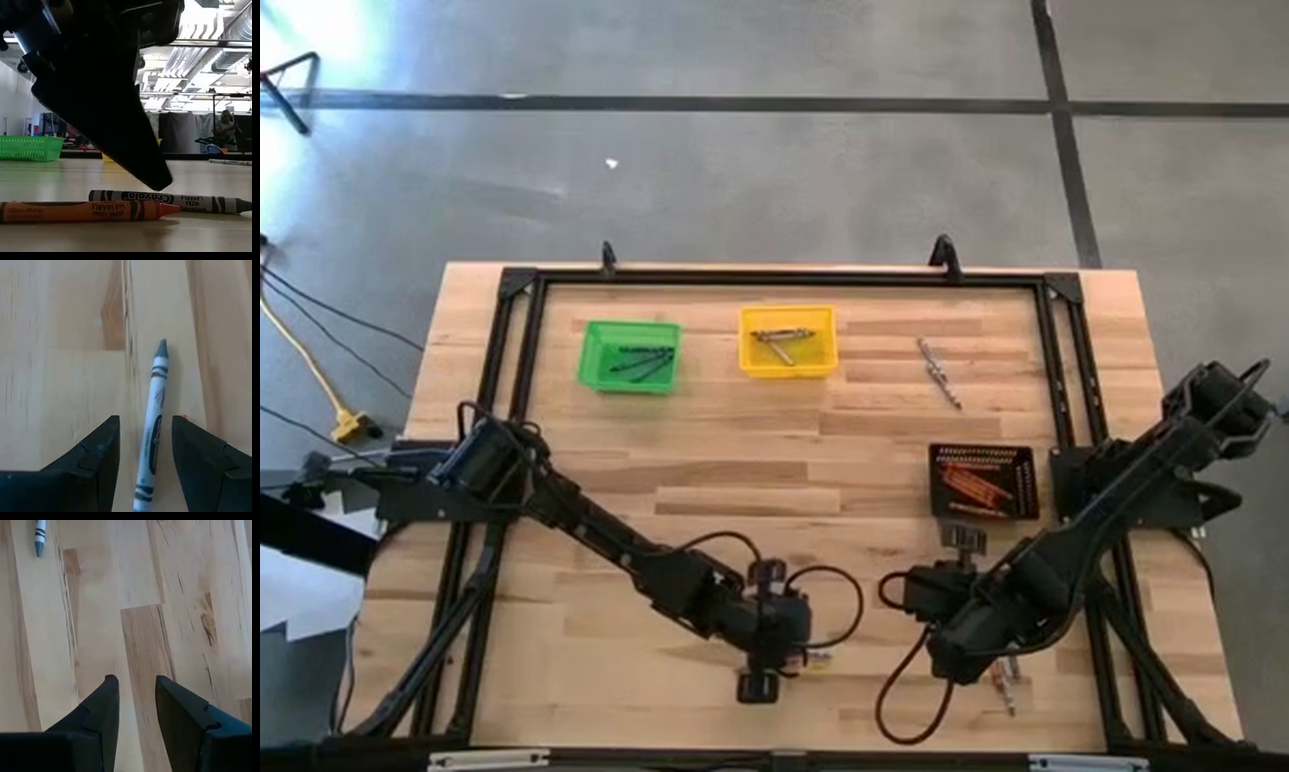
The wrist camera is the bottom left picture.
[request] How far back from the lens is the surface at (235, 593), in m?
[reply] 0.220 meters
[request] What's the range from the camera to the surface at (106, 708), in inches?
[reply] 2.8 inches
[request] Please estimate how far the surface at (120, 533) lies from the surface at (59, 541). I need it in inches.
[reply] 2.2 inches
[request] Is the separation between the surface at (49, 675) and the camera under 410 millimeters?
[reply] Yes
